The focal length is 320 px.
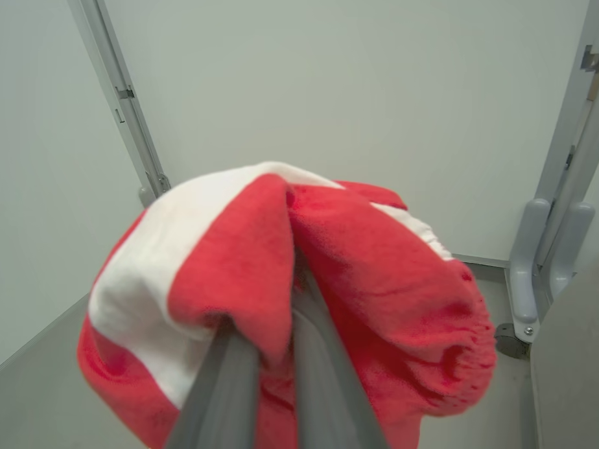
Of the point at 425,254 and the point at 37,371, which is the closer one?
the point at 425,254

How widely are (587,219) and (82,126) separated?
1104 millimetres

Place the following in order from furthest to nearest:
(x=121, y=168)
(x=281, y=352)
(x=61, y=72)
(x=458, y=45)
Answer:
(x=121, y=168)
(x=61, y=72)
(x=458, y=45)
(x=281, y=352)

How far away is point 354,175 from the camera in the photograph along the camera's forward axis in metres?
0.784

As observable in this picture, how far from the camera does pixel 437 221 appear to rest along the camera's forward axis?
2.523 feet

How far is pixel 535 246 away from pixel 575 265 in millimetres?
97

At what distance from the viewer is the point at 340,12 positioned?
0.627 meters

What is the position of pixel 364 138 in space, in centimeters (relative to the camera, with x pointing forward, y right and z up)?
(73.4, 14.3, 18.8)

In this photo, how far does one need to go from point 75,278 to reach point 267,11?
0.765m

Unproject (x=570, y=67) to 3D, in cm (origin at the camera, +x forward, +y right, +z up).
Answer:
(55.4, 44.0, 25.4)

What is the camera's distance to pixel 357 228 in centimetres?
9.0

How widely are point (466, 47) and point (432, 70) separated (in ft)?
0.202

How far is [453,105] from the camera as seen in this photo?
643 millimetres

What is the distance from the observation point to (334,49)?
663 mm

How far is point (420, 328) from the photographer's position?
0.095 m

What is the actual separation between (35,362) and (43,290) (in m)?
0.211

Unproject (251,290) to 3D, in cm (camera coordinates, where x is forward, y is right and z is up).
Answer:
(7.4, -1.1, -1.6)

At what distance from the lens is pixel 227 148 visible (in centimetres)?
88.2

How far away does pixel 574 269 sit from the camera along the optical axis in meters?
0.703

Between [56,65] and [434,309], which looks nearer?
[434,309]

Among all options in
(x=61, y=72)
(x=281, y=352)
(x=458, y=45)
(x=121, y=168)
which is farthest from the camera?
(x=121, y=168)

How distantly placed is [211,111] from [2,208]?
1.730ft

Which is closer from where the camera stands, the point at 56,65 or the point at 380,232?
the point at 380,232
